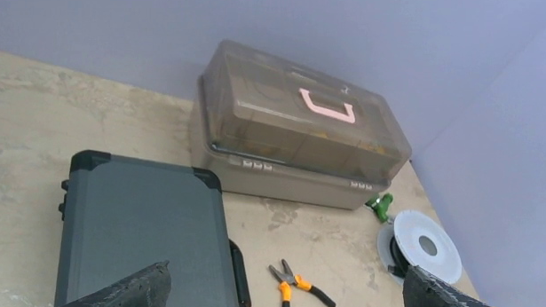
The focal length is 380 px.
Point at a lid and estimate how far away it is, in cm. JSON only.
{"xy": [292, 117], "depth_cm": 64.2}
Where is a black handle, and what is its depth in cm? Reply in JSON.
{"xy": [284, 303], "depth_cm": 65.5}
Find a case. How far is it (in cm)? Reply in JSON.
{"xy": [140, 208], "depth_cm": 51.8}
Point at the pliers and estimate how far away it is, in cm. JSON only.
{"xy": [289, 279], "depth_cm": 69.0}
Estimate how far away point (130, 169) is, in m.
0.548
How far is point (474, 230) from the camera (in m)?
1.030
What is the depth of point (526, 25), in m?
0.905
